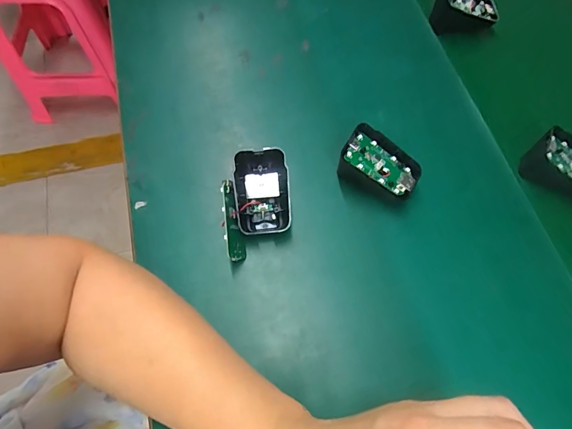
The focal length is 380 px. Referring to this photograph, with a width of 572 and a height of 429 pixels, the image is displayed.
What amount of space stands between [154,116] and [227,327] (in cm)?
22.2

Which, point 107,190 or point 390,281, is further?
point 107,190

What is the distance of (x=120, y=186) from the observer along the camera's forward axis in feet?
3.998

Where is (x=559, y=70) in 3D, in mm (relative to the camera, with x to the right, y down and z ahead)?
(878, -462, 1228)

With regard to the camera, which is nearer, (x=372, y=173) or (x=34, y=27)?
(x=372, y=173)

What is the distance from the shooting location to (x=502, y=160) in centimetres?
35.2

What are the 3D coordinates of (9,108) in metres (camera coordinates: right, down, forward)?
(-0.981, -0.379, 1.358)

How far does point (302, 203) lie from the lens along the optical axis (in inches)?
13.38

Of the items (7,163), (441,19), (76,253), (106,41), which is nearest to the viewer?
(76,253)

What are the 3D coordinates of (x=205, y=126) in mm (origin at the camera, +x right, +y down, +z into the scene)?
(-80, -88, 380)

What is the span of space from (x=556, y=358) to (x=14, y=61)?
4.539 ft

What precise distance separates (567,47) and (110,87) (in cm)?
141.4

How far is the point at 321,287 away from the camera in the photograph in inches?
12.11

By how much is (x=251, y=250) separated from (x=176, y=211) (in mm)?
79

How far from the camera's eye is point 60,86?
115.0 cm

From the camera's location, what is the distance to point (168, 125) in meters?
0.379

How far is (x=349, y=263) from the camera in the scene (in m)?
0.318

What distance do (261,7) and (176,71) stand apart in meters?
0.138

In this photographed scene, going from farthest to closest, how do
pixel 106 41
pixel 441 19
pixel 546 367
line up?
pixel 106 41 → pixel 441 19 → pixel 546 367

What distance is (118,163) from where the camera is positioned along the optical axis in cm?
122.5

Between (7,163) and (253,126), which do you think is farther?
(7,163)

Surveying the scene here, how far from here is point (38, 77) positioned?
3.666 feet

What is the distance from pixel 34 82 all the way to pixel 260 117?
1087mm
